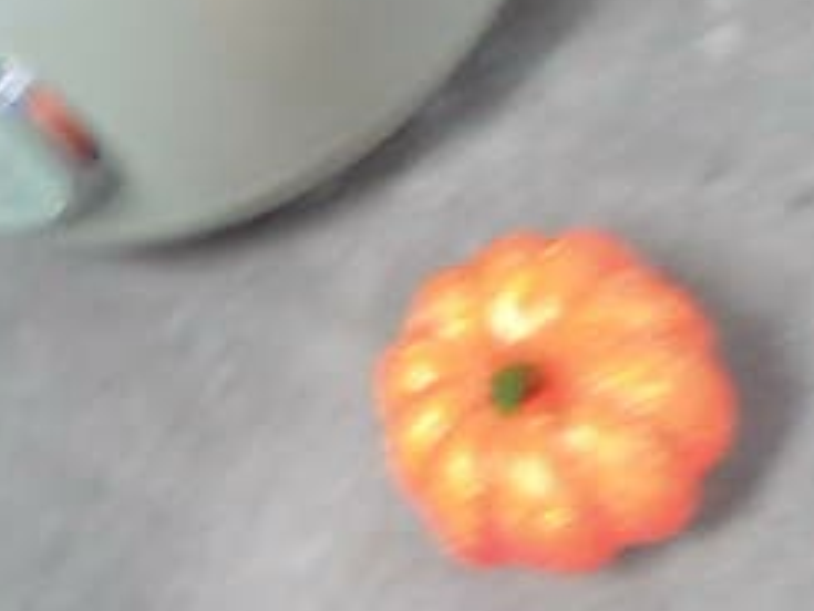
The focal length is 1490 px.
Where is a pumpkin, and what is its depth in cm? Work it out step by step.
Position in the image: (556, 396)
Edges: (394, 473), (712, 331)
Apparent size = √((712 − 394)² + (473 − 331)²) = 348 px
True size ≈ 7.9 cm
Depth = focal length × true size / apparent size = 1490 × 7.9 / 348 = 33.8 cm
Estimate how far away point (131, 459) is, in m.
0.429
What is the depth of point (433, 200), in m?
0.422
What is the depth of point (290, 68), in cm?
36.6
